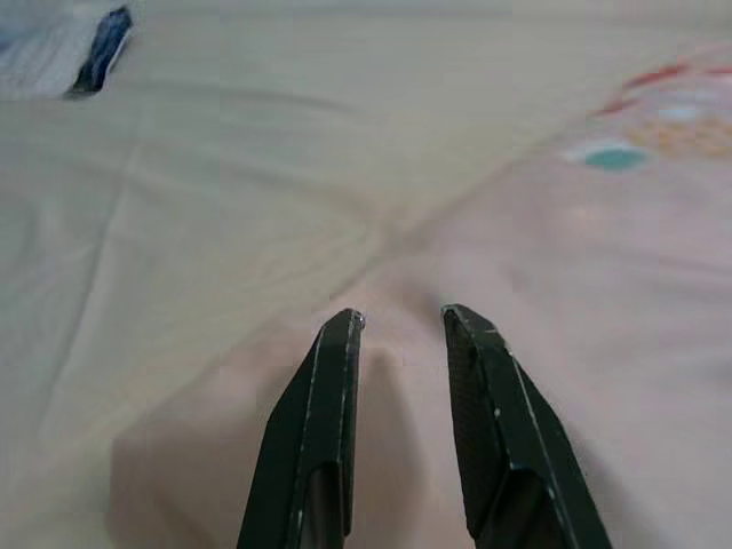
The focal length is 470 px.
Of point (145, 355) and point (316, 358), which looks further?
point (145, 355)

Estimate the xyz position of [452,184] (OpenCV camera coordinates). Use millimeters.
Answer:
(73, -79, 413)

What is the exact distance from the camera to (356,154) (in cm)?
45.4

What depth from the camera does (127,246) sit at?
1.241 feet

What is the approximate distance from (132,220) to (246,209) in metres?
0.100

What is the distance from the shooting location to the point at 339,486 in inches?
2.71

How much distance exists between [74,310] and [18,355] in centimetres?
4.3

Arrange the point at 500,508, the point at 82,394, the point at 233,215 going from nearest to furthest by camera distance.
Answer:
the point at 500,508 < the point at 82,394 < the point at 233,215

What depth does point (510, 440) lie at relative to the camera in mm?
68

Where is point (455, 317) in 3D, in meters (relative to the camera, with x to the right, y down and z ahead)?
(0.019, 0.010, 0.102)

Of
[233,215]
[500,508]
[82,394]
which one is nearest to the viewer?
[500,508]

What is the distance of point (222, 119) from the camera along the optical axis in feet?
1.665

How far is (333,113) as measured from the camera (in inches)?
20.07

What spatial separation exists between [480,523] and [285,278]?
0.280m

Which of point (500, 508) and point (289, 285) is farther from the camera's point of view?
point (289, 285)

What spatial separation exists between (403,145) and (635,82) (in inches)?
11.59

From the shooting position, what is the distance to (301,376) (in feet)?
0.265

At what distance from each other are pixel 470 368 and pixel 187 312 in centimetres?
28.3

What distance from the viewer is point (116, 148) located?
0.481 m

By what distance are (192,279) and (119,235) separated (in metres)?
0.095

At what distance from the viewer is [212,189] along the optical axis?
1.388ft

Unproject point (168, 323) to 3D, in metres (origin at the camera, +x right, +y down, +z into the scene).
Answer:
(-0.140, 0.034, 0.322)

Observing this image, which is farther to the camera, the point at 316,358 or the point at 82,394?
the point at 82,394
